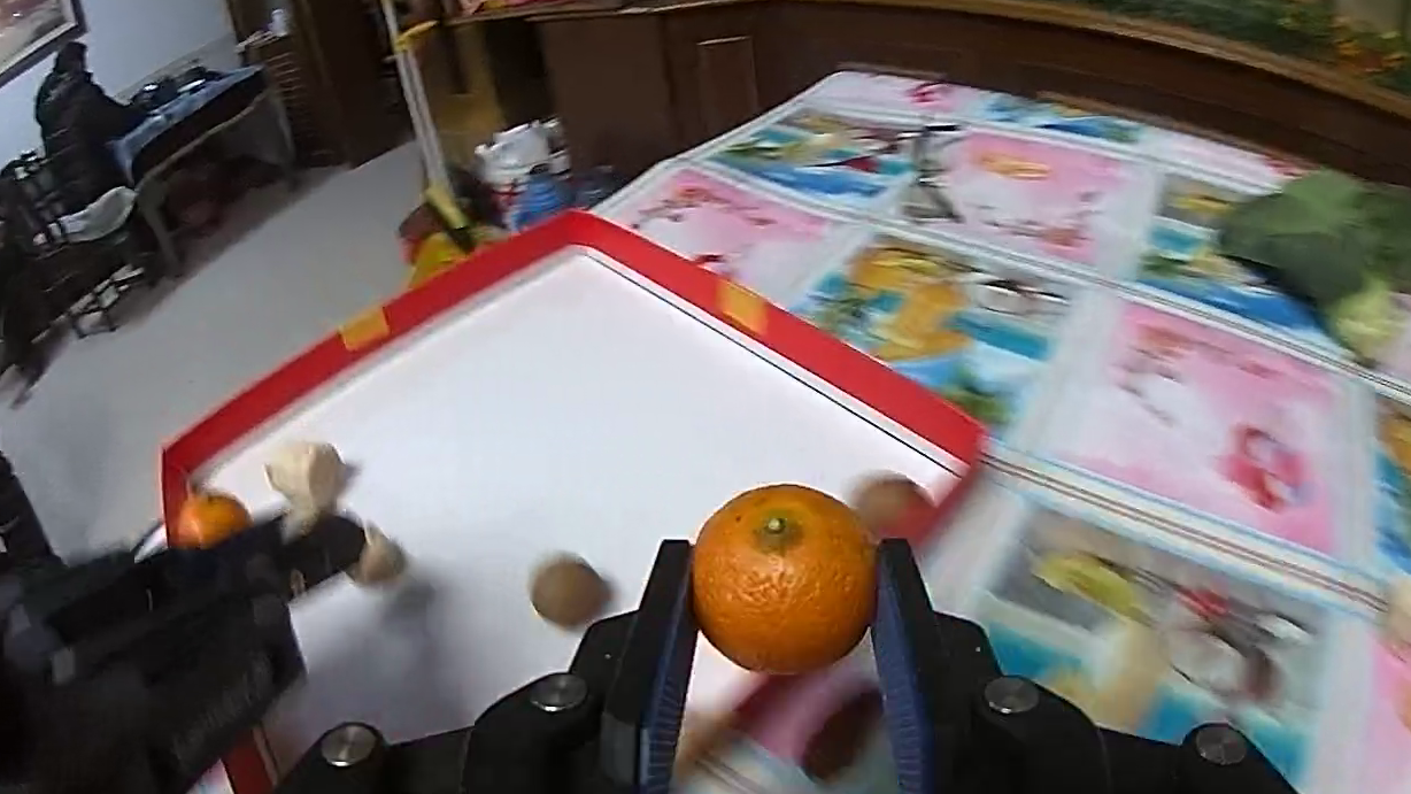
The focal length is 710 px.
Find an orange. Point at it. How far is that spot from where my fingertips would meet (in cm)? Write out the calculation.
Where the fingertips would meet: at (784, 579), depth ≈ 12.9 cm
Orange: at (784, 562), depth ≈ 9.9 cm
Forward = object depth - fingertip depth = 9.9 - 12.9 = -3.0 cm
Right of the fingertips ≈ 0.0 cm
Down from the fingertips ≈ -1.1 cm
Straight-line distance = √(forward² + right² + down²) = √((-3.0)² + 0.0² + (-1.1)²) = 3.2 cm
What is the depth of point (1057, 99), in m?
1.057
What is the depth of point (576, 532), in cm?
22.8
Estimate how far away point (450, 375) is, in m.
0.298
